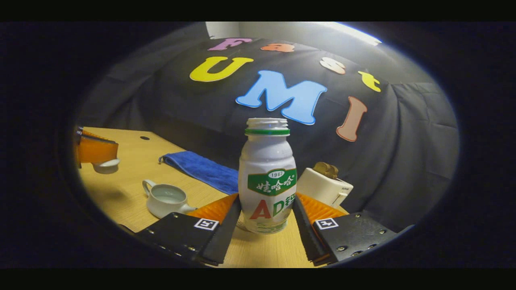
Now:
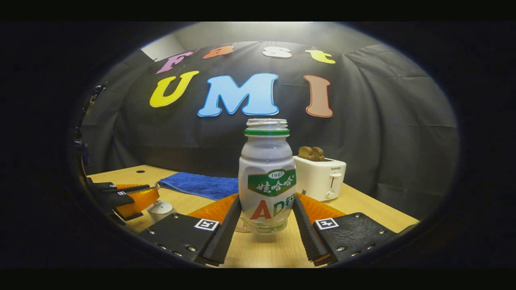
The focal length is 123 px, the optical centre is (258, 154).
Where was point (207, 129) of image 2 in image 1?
[239, 117]
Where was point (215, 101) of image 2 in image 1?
[259, 94]
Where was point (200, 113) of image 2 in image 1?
[238, 100]
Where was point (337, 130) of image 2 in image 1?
[353, 157]
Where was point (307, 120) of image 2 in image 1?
[333, 139]
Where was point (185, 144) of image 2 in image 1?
[209, 124]
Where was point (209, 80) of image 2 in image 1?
[259, 72]
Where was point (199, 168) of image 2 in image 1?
[213, 153]
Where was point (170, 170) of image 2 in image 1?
[177, 145]
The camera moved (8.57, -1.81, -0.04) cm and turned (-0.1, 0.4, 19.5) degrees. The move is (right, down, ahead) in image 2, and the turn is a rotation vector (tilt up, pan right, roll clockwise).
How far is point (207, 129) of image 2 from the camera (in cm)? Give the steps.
Match in image 1: (239, 117)
Lens distortion: too large to triangulate
Depth ≈ 49.9 cm
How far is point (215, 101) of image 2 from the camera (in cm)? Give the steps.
Match in image 1: (259, 94)
Lens distortion: too large to triangulate
Depth ≈ 47.1 cm
